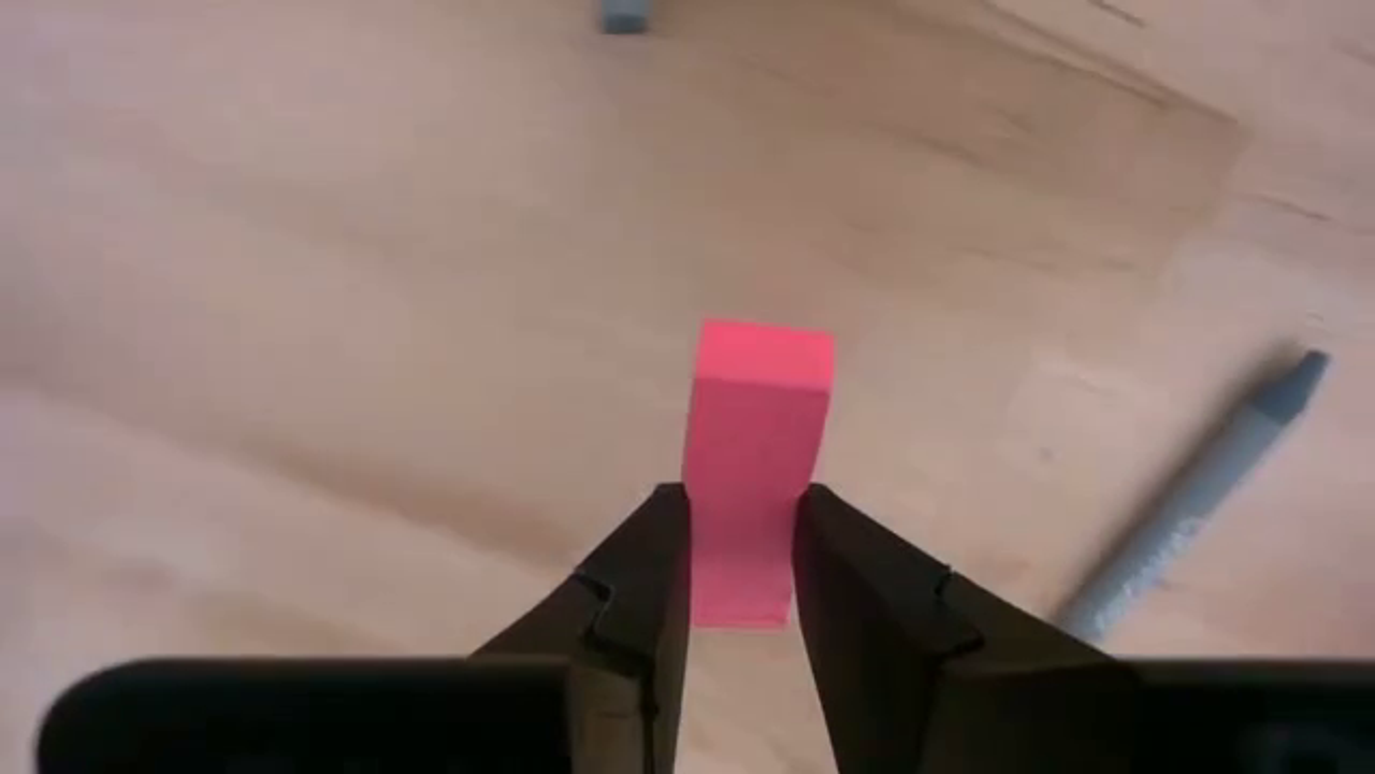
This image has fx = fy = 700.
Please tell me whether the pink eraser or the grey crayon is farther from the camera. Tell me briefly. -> The farther one is the grey crayon.
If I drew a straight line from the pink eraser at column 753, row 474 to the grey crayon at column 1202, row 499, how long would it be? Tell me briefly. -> About 104 mm apart.
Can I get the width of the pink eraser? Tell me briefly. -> About 18 mm.
